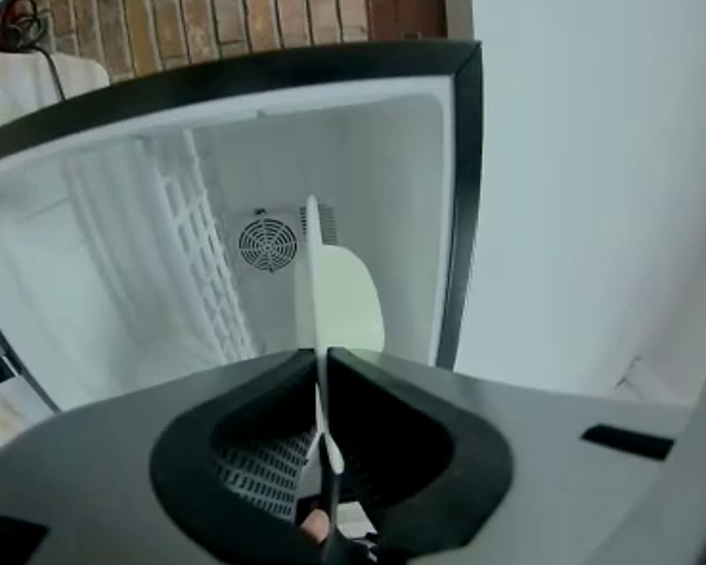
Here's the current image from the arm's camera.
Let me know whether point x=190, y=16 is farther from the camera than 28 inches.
Nope
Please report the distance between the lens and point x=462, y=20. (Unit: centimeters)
33.8 centimeters
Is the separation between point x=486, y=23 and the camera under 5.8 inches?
Nope
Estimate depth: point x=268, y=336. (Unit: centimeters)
47.8 centimeters
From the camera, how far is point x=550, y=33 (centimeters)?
34.1 centimeters
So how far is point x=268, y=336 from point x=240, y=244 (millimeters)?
177 millimeters
